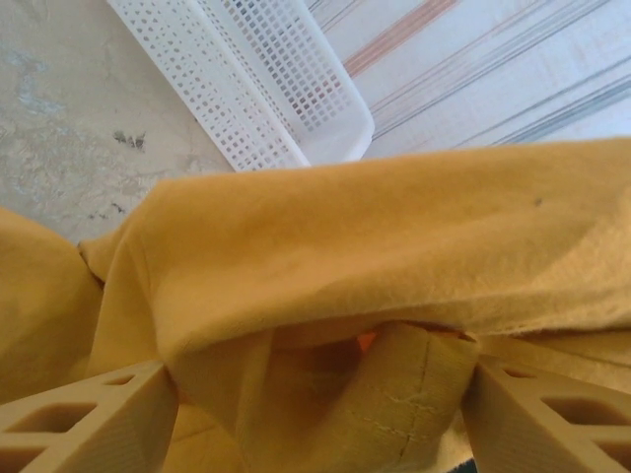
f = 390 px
Prompt: What's the vertical misalignment between the gripper heading and the cloth seen at 288,293, seen in the wrist cam?
Response: 1.0 inches up

Prompt: how far to the white basket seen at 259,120 from gripper tips in each direction
Response: 2.1 inches left, 0.3 inches up, 12.2 inches forward

Prompt: Exercise: find the lateral displacement from the fingertips to the cloth seen at 288,293.
Response: 0.2 inches left

